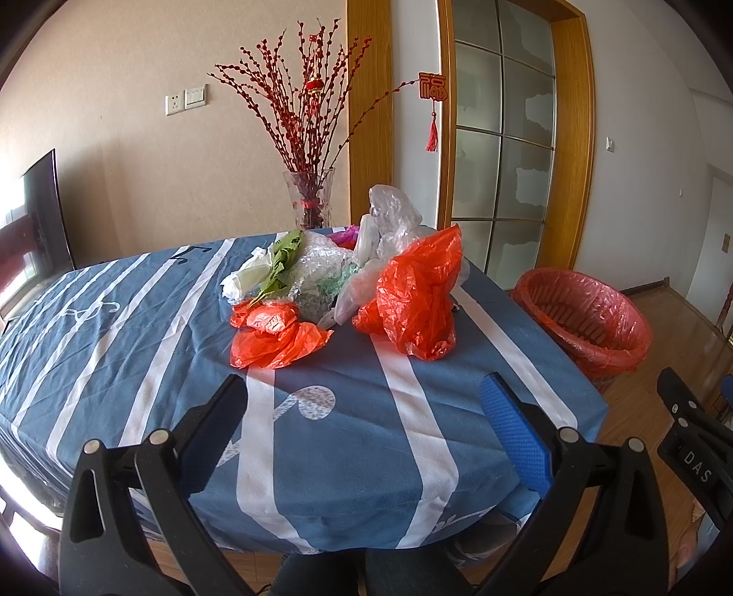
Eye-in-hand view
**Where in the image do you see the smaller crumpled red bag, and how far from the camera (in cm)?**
[275, 332], 28.1 centimetres

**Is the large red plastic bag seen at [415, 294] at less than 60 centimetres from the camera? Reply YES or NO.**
YES

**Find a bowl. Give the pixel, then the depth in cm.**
no bowl visible

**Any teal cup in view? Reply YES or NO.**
NO

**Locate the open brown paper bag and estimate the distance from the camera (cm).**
open brown paper bag not visible

